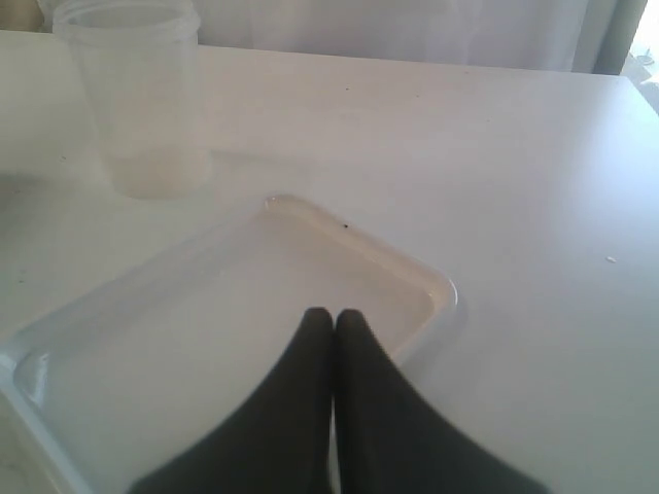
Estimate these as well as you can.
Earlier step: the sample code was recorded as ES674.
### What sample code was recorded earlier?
The sample code recorded earlier was ES674.

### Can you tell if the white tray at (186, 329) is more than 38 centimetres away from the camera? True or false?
false

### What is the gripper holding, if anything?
The gripper doesn't appear to be holding anything.

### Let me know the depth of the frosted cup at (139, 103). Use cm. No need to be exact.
roughly 33 centimetres

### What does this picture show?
A pale, shallow tray and a translucent tub sit on a light-coloured table, with dark gripper fingers reaching in from the bottom edge.

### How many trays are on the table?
There is one tray on the table.

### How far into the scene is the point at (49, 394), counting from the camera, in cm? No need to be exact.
roughly 26 centimetres

